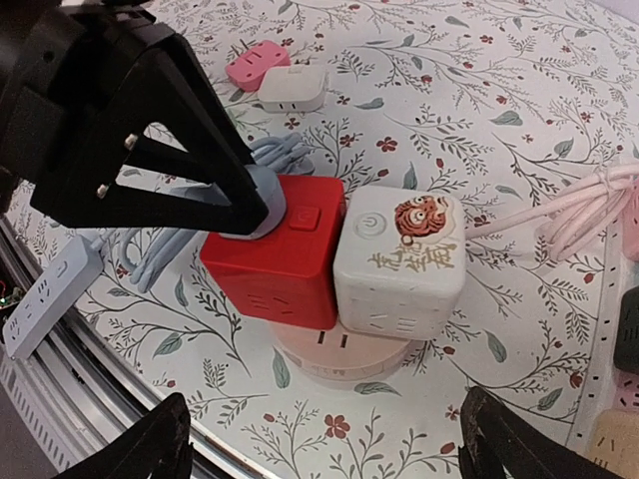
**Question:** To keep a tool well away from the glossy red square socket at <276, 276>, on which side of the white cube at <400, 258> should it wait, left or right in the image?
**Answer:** Right.

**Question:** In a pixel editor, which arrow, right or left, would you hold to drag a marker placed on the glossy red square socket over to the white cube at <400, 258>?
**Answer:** Right.

